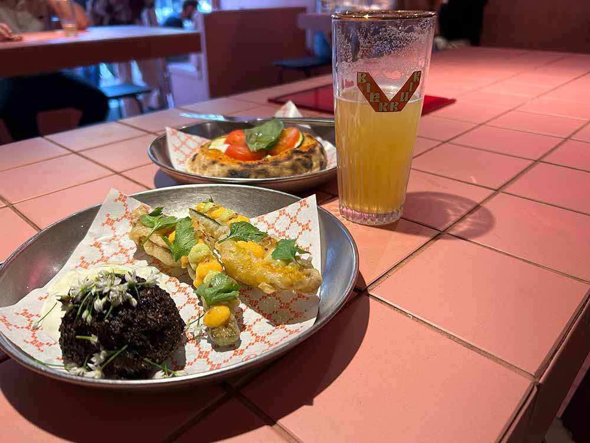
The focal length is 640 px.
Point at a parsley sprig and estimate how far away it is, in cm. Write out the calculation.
Location: (244, 233)
Edges: (220, 240), (268, 234)
Size in the image = sqrt((268 - 220)**2 + (240 - 234)**2) = 48 px
Real size ~ 3.5 cm
Distance from the camera = focal length * real size / size in the image = 640 * 3.5 / 48 = 46.7 cm
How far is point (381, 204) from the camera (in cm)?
54.8
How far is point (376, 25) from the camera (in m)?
0.49
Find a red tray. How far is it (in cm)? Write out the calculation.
Location: (327, 100)
Edges: (268, 98), (454, 102)
Size in the image = sqrt((454 - 268)**2 + (102 - 98)**2) = 186 px
Real size ~ 26.3 cm
Distance from the camera = focal length * real size / size in the image = 640 * 26.3 / 186 = 90.5 cm
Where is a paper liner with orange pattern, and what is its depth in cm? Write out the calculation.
Location: (193, 143)
Edges: (167, 146), (332, 144)
Size in the image = sqrt((332 - 167)**2 + (146 - 144)**2) = 165 px
Real size ~ 17.7 cm
Distance from the camera = focal length * real size / size in the image = 640 * 17.7 / 165 = 68.7 cm
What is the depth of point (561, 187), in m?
0.61
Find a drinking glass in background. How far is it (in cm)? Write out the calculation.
Location: (377, 106)
Edges: (369, 223), (386, 10)
Size in the image = sqrt((386 - 369)**2 + (223 - 10)**2) = 214 px
Real size ~ 17.0 cm
Distance from the camera = focal length * real size / size in the image = 640 * 17.0 / 214 = 50.8 cm
